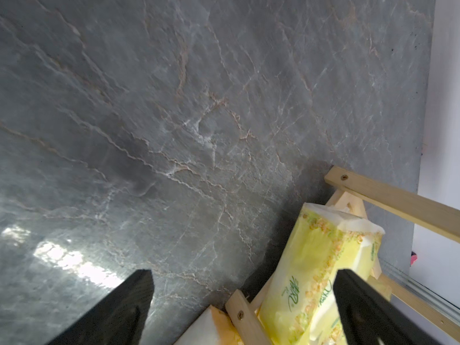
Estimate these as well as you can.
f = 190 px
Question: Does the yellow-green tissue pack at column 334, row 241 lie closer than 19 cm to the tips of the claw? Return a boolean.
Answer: true

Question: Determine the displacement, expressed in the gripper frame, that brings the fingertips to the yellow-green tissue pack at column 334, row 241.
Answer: 7.4 cm to the right, 2.7 cm down, 4.9 cm forward

